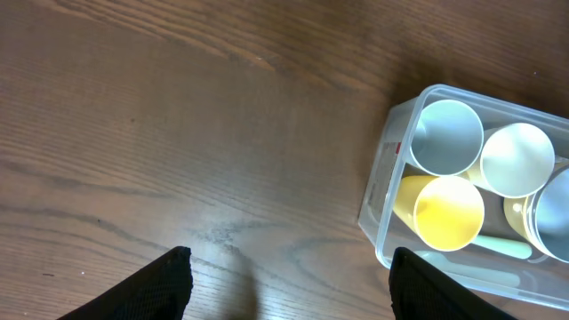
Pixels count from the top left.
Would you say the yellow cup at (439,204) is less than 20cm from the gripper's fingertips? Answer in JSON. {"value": false}
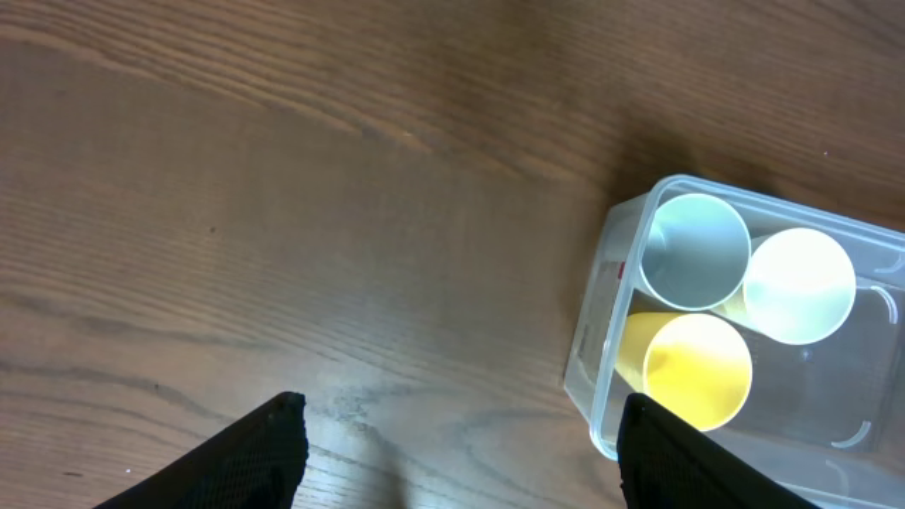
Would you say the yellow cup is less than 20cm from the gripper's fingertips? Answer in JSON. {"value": false}
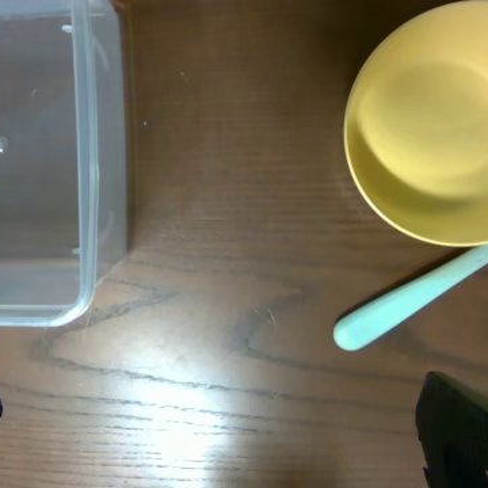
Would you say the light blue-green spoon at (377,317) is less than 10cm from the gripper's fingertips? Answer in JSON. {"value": false}
